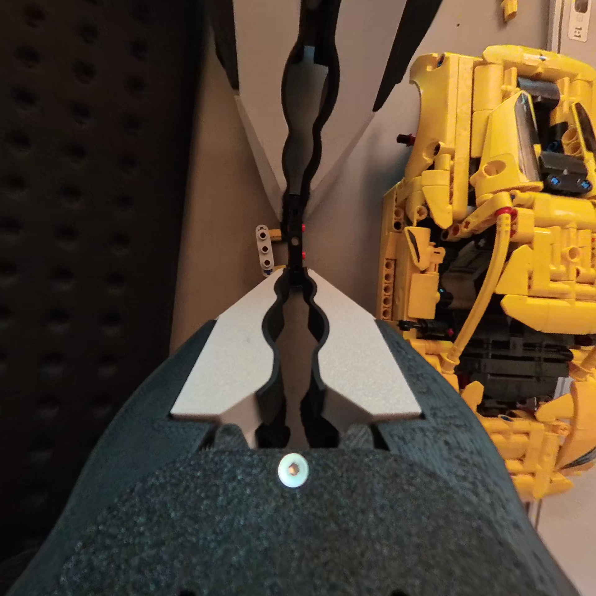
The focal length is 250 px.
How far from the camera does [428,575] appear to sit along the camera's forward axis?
38mm

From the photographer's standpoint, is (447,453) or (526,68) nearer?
(447,453)

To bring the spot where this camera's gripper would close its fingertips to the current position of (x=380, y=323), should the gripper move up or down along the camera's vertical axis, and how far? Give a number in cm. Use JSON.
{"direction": "down", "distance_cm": 2.5}

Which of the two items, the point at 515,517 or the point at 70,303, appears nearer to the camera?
the point at 515,517

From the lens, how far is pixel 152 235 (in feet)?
0.469

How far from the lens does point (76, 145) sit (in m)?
0.131

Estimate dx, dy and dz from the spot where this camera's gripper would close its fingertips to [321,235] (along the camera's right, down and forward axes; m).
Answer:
(0.017, -0.028, 0.017)

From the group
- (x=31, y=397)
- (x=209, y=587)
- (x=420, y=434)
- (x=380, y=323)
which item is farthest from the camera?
(x=31, y=397)

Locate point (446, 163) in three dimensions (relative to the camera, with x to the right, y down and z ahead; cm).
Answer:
(7.6, -6.9, 12.9)

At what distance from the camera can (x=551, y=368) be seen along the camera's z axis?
0.137 meters

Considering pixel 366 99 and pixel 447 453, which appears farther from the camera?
pixel 366 99

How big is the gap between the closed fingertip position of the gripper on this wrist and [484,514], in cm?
12.5

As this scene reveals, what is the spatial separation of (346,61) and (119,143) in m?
0.122

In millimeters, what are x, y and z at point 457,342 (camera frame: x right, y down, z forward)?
(78, 22, 123)

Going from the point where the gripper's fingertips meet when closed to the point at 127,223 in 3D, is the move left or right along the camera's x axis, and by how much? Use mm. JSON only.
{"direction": "left", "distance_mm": 92}

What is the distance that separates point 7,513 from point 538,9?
46.5 cm

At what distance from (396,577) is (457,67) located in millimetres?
199

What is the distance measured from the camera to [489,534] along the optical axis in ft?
0.136

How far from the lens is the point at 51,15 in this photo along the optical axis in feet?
0.421

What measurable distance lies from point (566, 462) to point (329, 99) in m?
0.233

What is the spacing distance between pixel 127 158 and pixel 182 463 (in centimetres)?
15.6

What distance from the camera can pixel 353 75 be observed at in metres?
0.106

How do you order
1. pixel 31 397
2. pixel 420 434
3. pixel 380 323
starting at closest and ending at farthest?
pixel 420 434 → pixel 380 323 → pixel 31 397

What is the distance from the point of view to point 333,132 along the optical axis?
119mm

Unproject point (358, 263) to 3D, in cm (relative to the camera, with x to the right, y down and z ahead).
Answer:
(4.2, -2.4, 17.2)

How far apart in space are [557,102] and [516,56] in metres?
0.033

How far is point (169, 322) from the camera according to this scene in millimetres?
152
